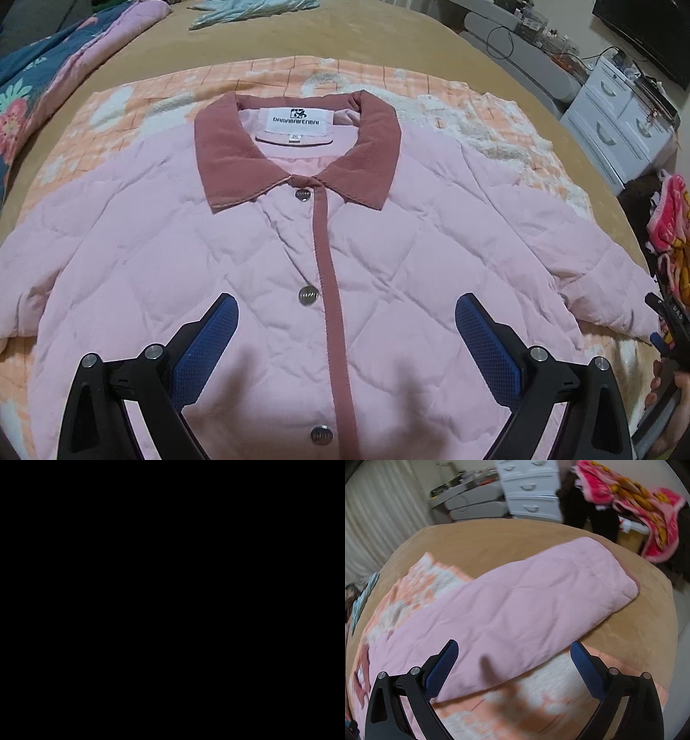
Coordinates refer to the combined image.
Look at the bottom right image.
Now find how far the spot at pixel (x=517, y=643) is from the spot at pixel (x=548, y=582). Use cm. about 8.6 cm
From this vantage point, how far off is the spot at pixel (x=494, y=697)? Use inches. about 5.1 in
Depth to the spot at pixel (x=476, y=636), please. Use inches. about 5.9 in
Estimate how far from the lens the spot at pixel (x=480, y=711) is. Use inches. about 4.8 in
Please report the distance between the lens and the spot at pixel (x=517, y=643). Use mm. about 138 mm
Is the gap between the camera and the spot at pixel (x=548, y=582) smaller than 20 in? yep
